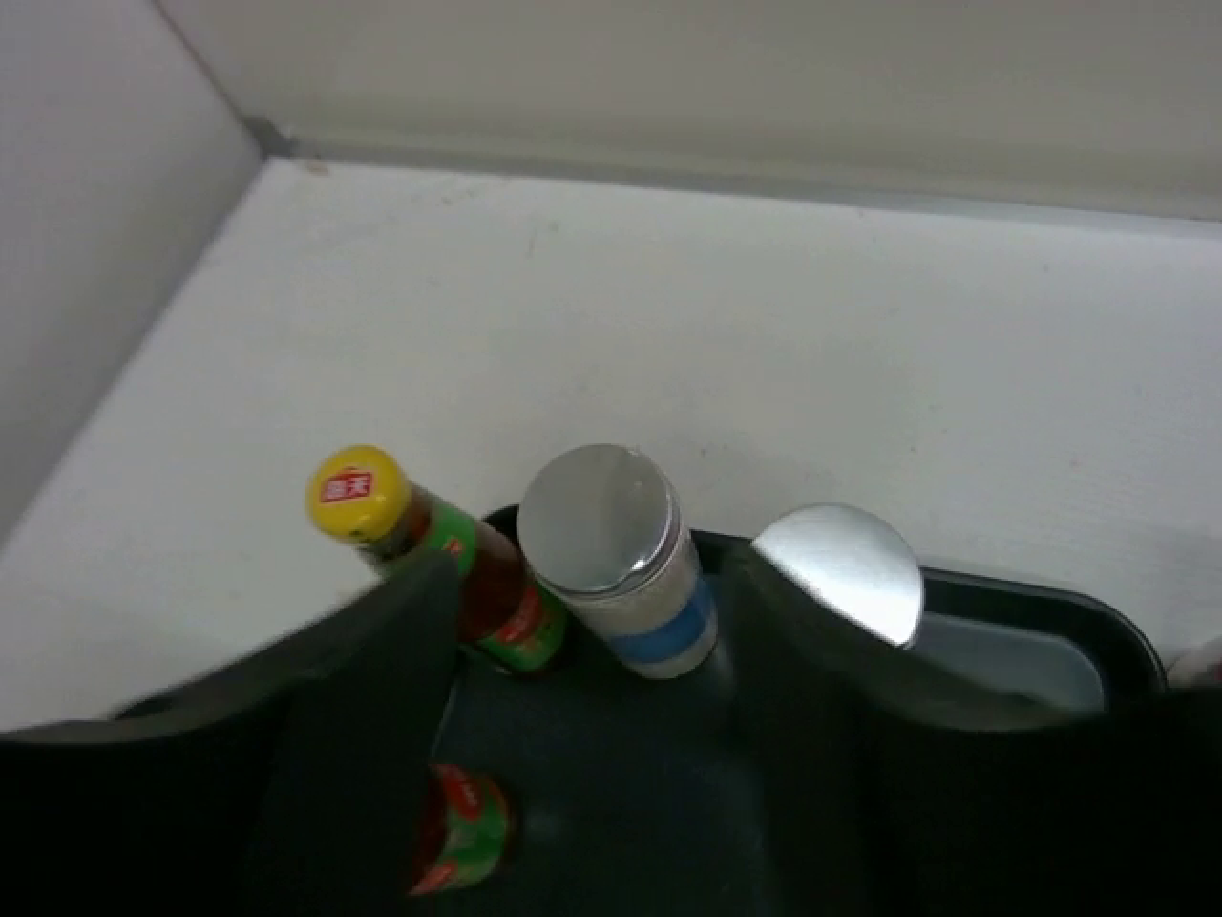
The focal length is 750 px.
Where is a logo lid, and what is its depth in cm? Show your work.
Location: (358, 497)
Opposite edges: (323, 530), (393, 460)
Span in pixels = sqrt((393 - 323)**2 + (530 - 460)**2) = 99 px
Real span ~ 3.2 cm
Depth = focal length * real span / span in pixels = 750 * 3.2 / 99 = 24.2 cm
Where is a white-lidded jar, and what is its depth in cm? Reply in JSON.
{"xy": [604, 535], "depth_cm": 26.4}
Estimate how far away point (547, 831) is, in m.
0.365
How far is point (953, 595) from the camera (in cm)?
35.7
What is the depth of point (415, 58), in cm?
56.5
